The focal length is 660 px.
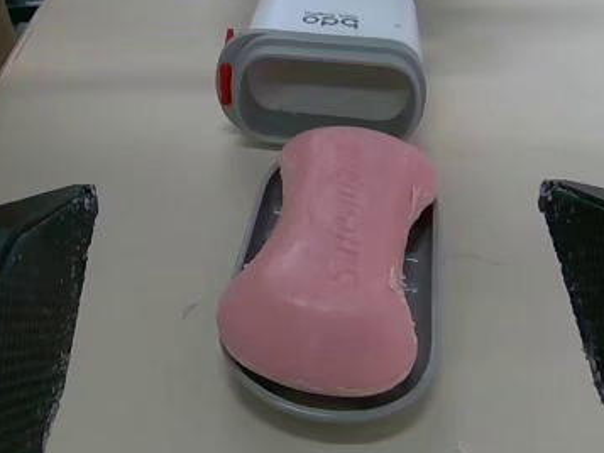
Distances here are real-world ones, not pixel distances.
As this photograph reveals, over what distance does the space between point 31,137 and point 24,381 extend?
0.176 m

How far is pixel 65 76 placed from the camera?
0.849 ft

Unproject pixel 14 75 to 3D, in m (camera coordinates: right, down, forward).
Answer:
(-0.118, -0.062, 0.260)

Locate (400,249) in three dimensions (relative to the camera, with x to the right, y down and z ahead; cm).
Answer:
(2.6, 0.6, 17.8)

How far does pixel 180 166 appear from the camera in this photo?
21.6cm

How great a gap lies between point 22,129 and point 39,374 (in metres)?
0.179

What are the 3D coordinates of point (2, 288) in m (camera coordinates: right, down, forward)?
(-0.030, 0.006, 0.065)

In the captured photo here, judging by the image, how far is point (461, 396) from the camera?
15.5 cm

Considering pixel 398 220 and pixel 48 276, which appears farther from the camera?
pixel 398 220

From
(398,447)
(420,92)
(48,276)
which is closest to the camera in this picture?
(48,276)

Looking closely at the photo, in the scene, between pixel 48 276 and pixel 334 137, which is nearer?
pixel 48 276

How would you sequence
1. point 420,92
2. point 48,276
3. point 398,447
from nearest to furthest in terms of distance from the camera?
point 48,276 → point 398,447 → point 420,92

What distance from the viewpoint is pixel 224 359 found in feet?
0.534

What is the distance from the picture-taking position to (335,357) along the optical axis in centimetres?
15.1

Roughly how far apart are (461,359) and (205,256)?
7.2 centimetres

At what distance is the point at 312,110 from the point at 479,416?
117 millimetres

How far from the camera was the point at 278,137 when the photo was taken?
228 millimetres

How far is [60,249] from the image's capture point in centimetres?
8.3

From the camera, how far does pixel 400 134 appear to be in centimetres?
22.5

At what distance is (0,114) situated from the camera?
0.783 feet

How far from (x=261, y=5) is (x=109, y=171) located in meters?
0.084

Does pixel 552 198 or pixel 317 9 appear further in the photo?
pixel 317 9
